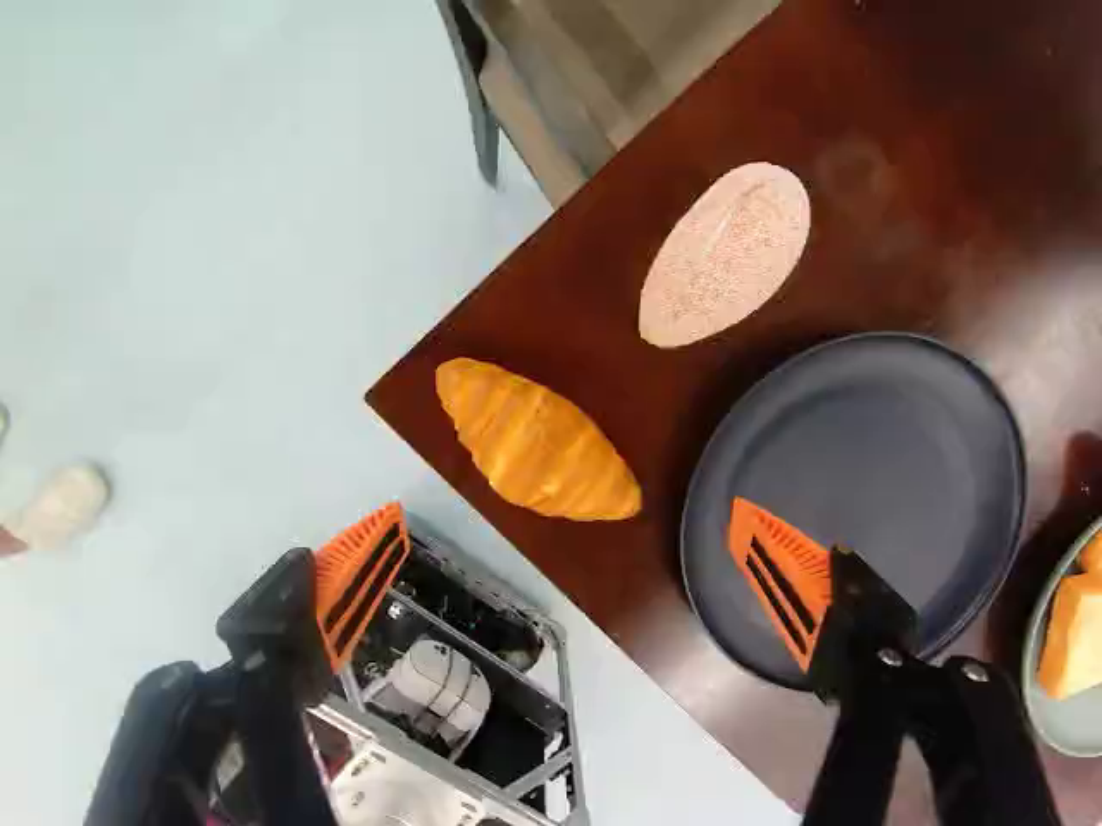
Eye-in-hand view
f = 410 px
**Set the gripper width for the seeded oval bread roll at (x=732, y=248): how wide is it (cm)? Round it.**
About 6 cm

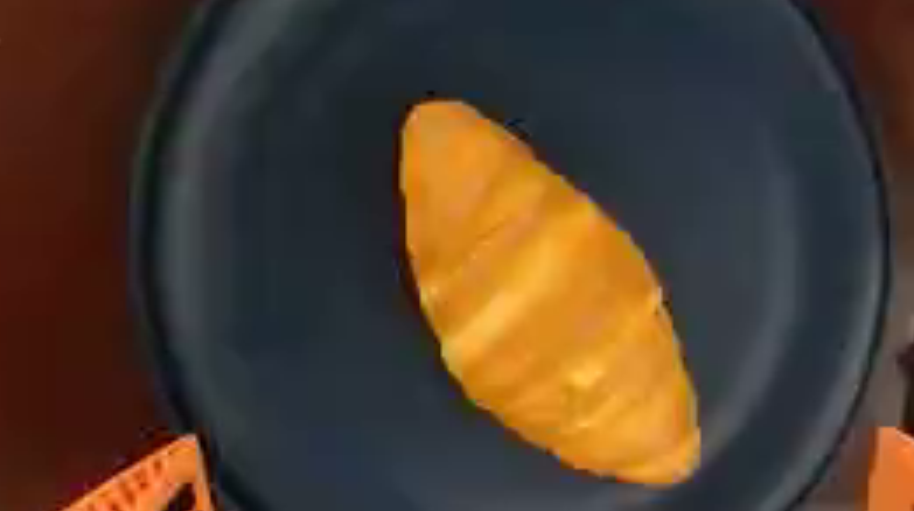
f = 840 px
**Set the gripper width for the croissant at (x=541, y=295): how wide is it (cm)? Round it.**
About 6 cm

